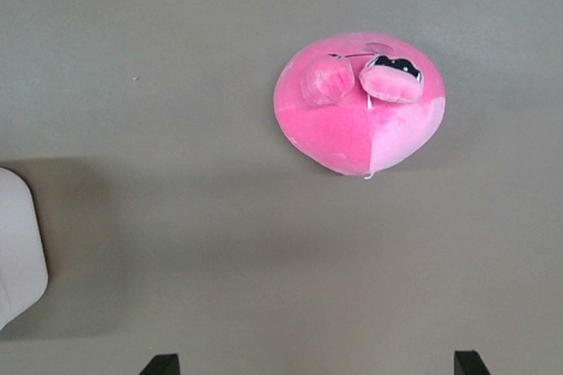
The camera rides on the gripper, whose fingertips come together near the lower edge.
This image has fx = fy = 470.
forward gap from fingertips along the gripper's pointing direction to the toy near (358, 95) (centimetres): 28
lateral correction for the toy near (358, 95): right
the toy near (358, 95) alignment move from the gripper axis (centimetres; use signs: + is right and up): 2, 12
